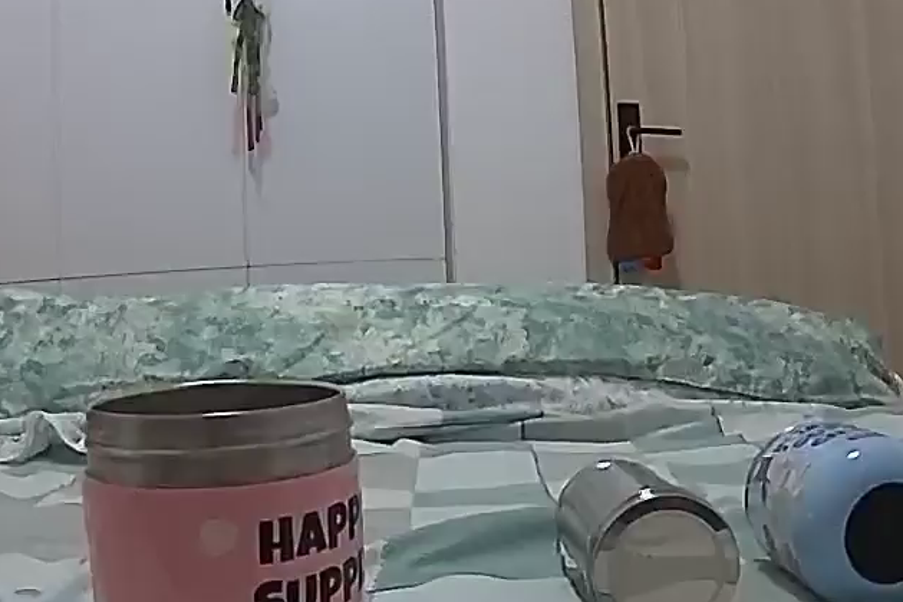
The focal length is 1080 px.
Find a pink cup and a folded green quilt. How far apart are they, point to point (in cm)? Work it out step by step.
Pink cup: pixel (230, 588), depth ≈ 28.4 cm
Folded green quilt: pixel (244, 351), depth ≈ 116.9 cm
Offset across the image ≈ 19.4 cm
Depth offset = 116.9 - 28.4 = 88.5 cm
Total distance = sqrt(offset across the image^2 + depth offset^2) = sqrt(19.4^2 + 88.5^2) = 90.6 cm
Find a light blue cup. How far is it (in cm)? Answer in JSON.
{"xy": [854, 512], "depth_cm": 44.5}
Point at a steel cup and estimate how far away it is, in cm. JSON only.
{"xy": [649, 552], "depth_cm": 42.4}
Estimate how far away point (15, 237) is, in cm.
231.0
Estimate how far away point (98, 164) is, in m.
2.292
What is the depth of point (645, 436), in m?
1.039
